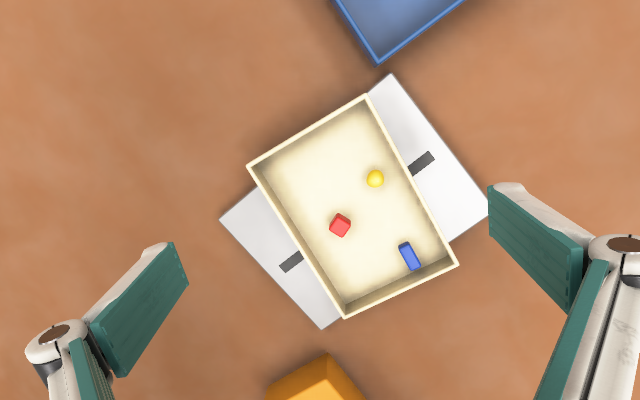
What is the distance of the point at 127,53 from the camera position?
251 mm

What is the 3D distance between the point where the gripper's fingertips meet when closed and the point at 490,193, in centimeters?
7.3

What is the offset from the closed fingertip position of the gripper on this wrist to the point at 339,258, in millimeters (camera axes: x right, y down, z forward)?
(10, 25, 96)

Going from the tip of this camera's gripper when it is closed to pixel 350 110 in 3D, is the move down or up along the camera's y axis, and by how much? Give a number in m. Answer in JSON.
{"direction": "up", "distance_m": 0.075}

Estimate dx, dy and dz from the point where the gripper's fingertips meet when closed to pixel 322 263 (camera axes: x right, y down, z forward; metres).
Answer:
(-0.002, 0.029, 0.098)

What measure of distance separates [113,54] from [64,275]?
183 millimetres

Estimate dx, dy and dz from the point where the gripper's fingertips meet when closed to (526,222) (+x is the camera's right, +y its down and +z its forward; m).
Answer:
(0.068, -0.009, -0.043)

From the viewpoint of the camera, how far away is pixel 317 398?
0.28 m

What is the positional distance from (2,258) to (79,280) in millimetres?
66

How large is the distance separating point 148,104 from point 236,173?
77 mm

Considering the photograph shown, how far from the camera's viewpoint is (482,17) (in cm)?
22.9

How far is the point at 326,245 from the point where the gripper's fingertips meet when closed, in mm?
95

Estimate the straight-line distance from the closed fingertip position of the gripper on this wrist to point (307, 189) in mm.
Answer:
88

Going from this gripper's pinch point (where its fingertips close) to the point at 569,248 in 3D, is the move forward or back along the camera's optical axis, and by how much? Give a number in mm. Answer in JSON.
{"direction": "back", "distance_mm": 65}

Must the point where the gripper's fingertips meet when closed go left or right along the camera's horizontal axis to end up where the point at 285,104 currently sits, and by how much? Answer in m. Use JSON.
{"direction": "left", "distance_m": 0.028}

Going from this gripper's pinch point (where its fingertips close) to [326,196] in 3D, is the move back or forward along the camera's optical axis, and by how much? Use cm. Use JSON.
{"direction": "forward", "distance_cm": 8.4}

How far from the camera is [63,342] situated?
11.3cm

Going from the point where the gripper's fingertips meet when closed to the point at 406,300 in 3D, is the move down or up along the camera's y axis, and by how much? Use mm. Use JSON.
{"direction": "down", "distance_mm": 61}

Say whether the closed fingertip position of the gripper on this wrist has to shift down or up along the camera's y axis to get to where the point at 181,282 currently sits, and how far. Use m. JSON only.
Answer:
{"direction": "down", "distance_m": 0.022}

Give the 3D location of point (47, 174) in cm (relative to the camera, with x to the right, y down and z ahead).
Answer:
(-20.7, -1.9, 28.0)
